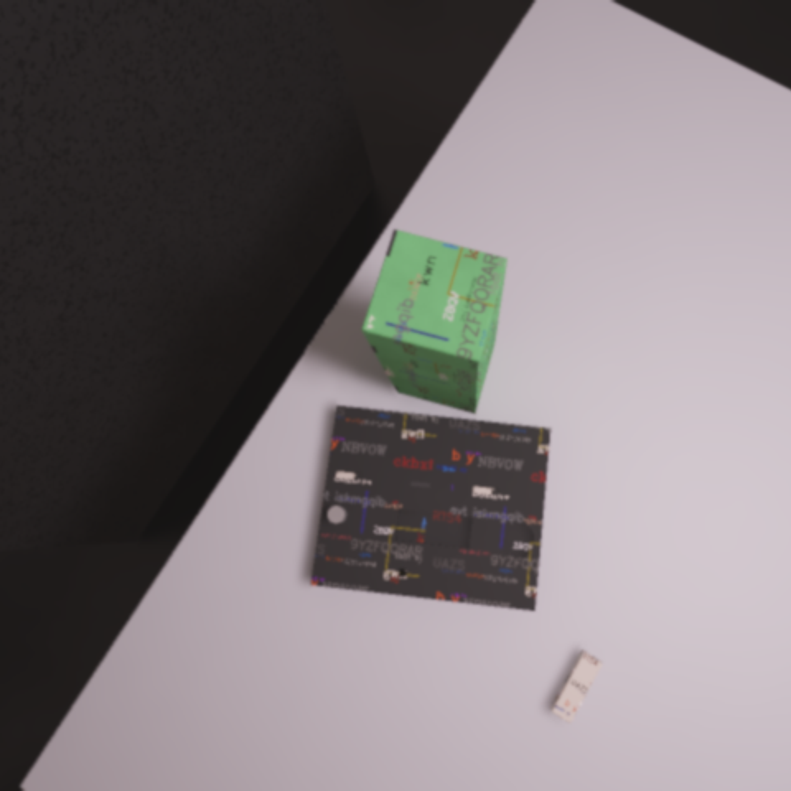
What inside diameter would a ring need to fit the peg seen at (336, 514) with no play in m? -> Around 0.013 m.
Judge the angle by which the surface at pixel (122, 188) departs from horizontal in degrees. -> Around 90 deg.
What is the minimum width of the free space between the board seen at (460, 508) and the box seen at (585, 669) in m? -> Around 0.050 m.
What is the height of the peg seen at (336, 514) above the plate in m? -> Around 0.010 m.
